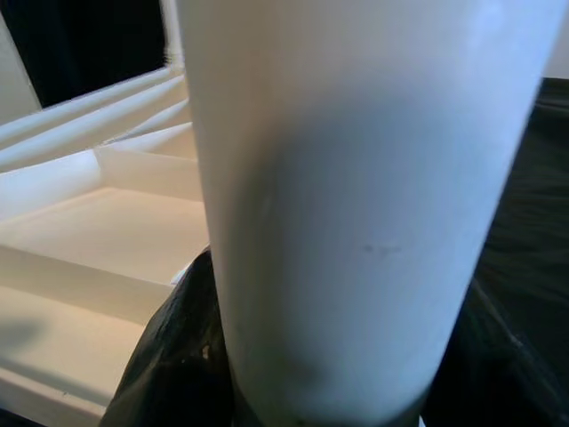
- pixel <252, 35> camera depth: 1.7 inches
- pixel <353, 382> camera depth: 2.1 inches
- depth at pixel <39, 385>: 6.6 inches
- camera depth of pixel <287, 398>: 2.2 inches
